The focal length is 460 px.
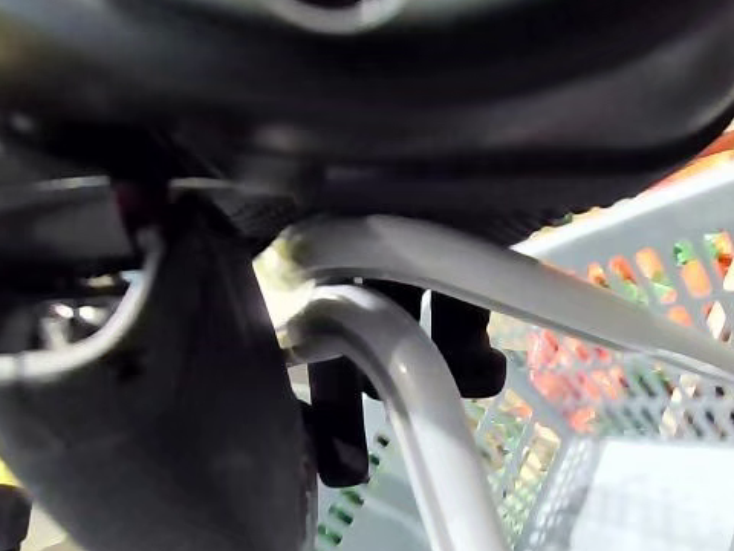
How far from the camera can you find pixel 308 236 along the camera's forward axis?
2.81 inches

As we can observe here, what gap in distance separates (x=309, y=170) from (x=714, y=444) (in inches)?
14.14

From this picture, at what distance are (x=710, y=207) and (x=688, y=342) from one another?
15.9 cm

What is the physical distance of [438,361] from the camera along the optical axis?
0.082 m

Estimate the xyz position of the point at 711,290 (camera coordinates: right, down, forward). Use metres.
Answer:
(0.189, 0.008, 0.240)

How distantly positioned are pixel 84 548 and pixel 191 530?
15 millimetres

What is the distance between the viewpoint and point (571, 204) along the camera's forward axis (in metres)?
0.067

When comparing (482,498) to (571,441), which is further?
(571,441)

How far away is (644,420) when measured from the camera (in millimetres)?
322

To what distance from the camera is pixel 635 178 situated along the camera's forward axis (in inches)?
2.46

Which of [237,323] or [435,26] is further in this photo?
[237,323]

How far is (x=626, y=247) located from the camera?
255mm

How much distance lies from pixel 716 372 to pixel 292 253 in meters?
0.109

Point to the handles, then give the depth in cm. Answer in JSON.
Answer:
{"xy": [422, 440], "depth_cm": 7.8}

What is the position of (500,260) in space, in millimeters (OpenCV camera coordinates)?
(23, -2, 77)

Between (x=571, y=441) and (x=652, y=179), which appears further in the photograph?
(x=571, y=441)

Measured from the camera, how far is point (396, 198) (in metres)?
0.062

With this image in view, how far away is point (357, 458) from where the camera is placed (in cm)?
10.7
